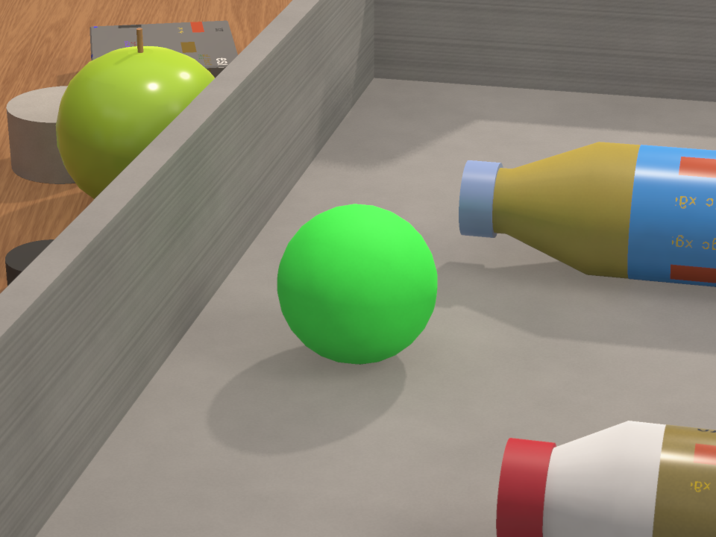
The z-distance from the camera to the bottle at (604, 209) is 26.8 inches.
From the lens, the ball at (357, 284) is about 24.1 inches away.
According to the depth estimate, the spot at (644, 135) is 34.0 inches from the camera.
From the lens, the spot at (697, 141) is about 33.7 inches away.
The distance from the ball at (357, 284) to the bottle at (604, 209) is 4.7 inches.
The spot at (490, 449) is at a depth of 23.2 inches.
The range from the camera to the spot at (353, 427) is 23.7 inches.
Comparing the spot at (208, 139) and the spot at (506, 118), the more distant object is the spot at (506, 118).
